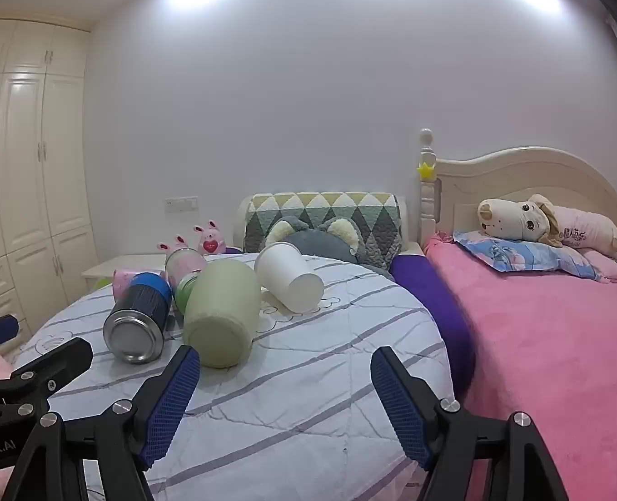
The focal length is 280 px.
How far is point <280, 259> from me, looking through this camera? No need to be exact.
354 mm.
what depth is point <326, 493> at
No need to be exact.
114 mm.
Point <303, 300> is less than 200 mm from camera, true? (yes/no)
No.
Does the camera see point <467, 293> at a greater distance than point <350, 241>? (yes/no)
No.
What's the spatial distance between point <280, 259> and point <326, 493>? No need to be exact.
274 mm.
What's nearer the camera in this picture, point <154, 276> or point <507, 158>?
Point <154, 276>.
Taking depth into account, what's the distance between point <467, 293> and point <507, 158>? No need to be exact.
827 mm.
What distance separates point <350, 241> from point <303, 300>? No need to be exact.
735 mm.
